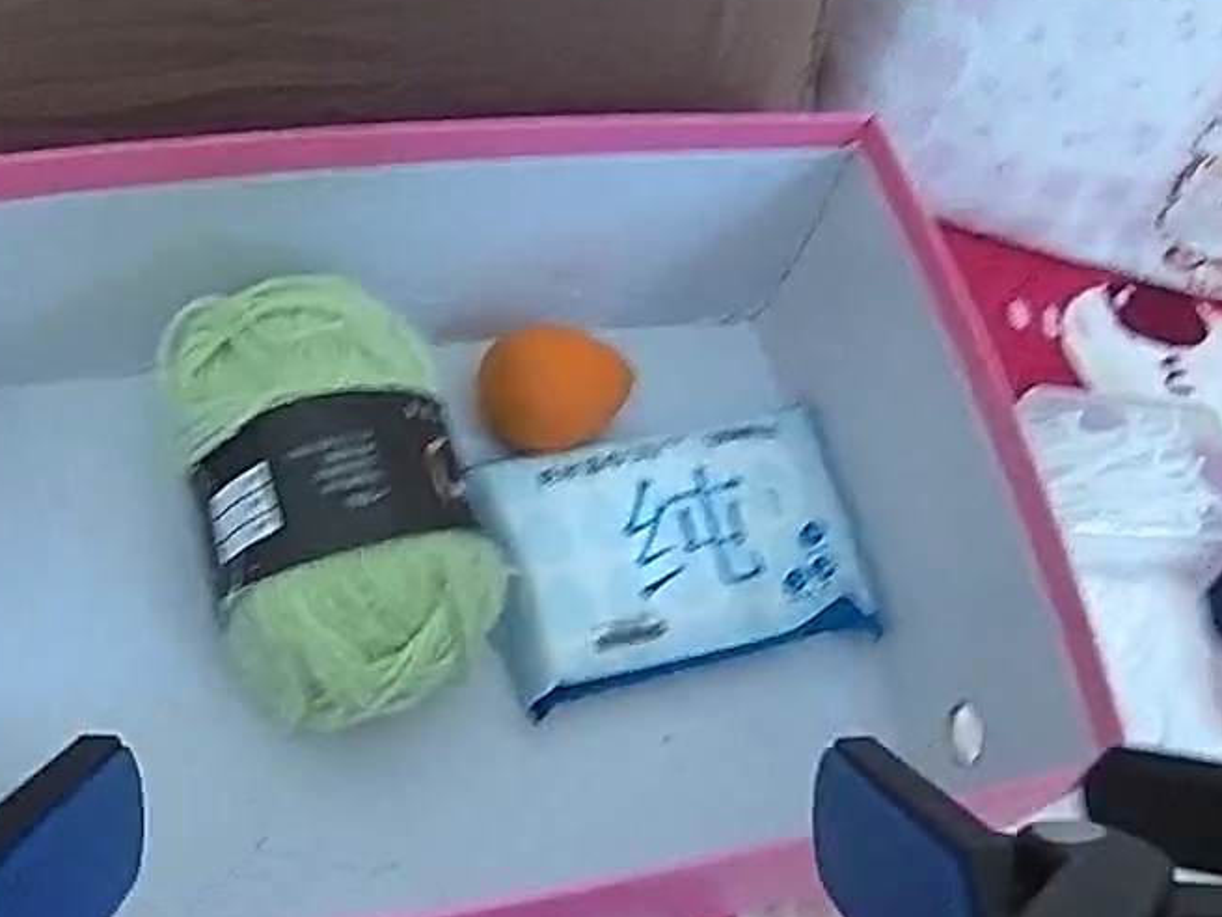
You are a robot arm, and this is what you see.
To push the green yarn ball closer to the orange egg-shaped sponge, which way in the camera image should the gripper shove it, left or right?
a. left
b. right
b
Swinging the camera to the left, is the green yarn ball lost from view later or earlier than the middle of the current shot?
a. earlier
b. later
b
